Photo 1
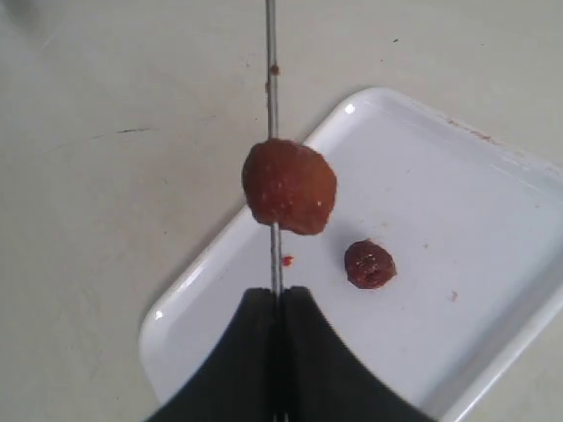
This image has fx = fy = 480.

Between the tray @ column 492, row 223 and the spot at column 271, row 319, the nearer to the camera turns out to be the spot at column 271, row 319.
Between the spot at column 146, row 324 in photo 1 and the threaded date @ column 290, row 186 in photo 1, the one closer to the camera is the threaded date @ column 290, row 186 in photo 1.
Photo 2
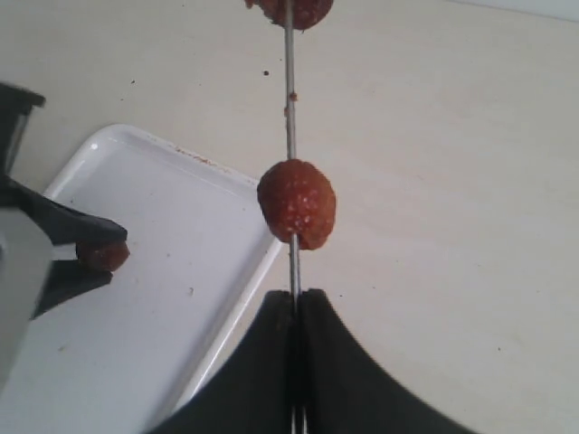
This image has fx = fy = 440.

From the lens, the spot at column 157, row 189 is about 33.8 centimetres away.
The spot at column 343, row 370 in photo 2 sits 7.8 centimetres from the camera.
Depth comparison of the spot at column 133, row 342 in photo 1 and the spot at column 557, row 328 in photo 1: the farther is the spot at column 133, row 342 in photo 1.
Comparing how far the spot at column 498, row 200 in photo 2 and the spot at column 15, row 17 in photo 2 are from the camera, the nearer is the spot at column 498, row 200 in photo 2.
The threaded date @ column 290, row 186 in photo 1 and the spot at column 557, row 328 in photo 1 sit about 19.1 centimetres from each other.
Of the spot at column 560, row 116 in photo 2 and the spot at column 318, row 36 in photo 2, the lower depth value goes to the spot at column 560, row 116 in photo 2.
